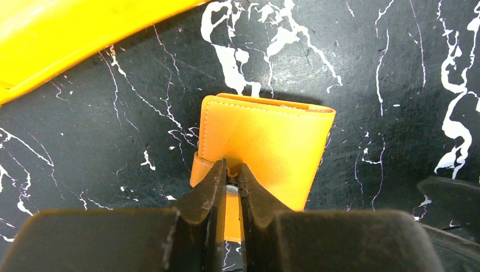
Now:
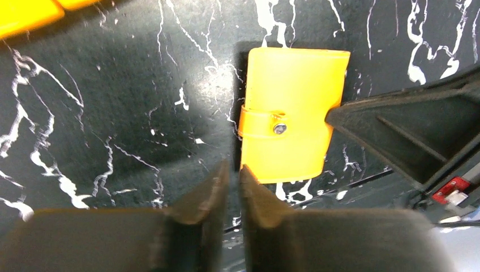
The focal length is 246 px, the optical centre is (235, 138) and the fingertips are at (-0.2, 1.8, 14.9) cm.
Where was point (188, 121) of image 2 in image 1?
[156, 180]
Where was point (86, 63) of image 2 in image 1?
[50, 130]
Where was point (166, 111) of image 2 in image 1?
[132, 171]
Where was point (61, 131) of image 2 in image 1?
[38, 186]
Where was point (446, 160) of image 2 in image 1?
out of view
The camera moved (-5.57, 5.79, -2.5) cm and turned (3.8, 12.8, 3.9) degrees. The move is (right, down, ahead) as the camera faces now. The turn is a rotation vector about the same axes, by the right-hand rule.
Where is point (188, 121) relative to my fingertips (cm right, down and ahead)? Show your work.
Match in image 1: (156, 180)
Lens distortion: small
Corrected for the turn = (156, 180) rotated by (-3.8, -12.8, -3.9) degrees = (92, 210)
Parallax in x = 92 - 188 = -96 px
Pixels from centre = 92 - 235 = -143 px
Depth = (focal length * move right - pixels from centre * move ahead) / parallax = (246 * (-5.57) - (-143) * (-2.5)) / (-96) = (-1370.22 - 357.5) / (-96) = -1727.72 / (-96) = 18.0 cm
Right of the camera = (x - centre x) * depth / focal length = (188 - 235) * 18.0 / 246 = -3.4 cm
Down from the camera = (y - centre y) * depth / focal length = (121 - 138) * 18.0 / 246 = -1.2 cm
From the fingertips = (right, down, depth) - fingertips = (-3.4, -1.2, 18.0) - (-0.2, 1.8, 14.9) = (-3.2, -3.0, 3.1) cm
Between the fingers? no
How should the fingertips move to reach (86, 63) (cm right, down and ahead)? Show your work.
Match in image 1: (50, 130)
Lens distortion: small
Corrected for the turn = (50, 130) rotated by (-3.8, -12.8, -3.9) degrees = (-56, 164)
Parallax in x = -56 - 86 = -142 px
Pixels from centre = -56 - 235 = -291 px
Depth = (focal length * move right - pixels from centre * move ahead) / parallax = (246 * (-5.57) - (-291) * (-2.5)) / (-142) = (-1370.22 - 727.5) / (-142) = -2097.72 / (-142) = 14.8 cm
Right of the camera ~ -9.1 cm
Down from the camera ~ -4.6 cm
From the fingertips = (right, down, depth) - fingertips = (-9.1, -4.6, 14.8) - (-0.2, 1.8, 14.9) = (-8.9, -6.4, -0.1) cm
Between the fingers? no
